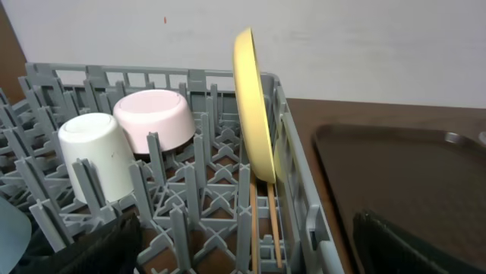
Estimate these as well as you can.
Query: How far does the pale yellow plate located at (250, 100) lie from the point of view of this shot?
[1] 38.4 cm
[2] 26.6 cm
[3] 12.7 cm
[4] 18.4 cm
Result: 2
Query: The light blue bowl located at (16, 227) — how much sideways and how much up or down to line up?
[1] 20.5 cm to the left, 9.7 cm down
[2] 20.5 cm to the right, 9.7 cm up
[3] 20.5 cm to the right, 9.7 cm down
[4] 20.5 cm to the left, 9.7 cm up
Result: 1
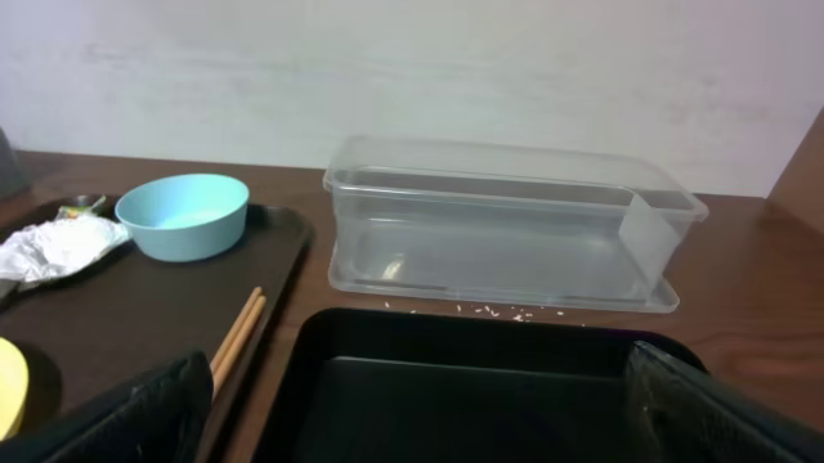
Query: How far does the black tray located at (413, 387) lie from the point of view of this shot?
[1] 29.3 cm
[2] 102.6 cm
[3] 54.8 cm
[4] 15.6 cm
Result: 1
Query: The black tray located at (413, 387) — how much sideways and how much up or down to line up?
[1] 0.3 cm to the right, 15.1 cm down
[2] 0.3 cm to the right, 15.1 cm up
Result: 1
